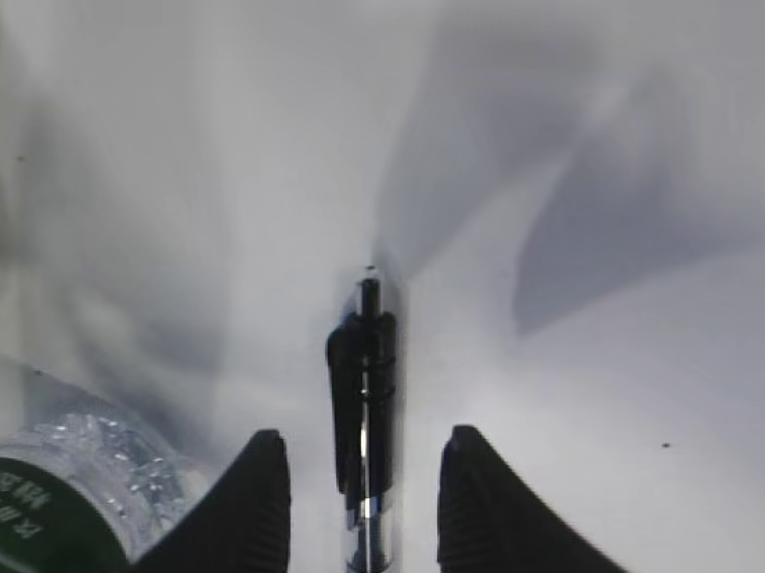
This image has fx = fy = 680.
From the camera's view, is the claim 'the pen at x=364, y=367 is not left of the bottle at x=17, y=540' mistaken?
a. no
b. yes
a. no

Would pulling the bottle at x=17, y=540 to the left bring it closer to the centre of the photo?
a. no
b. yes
a. no

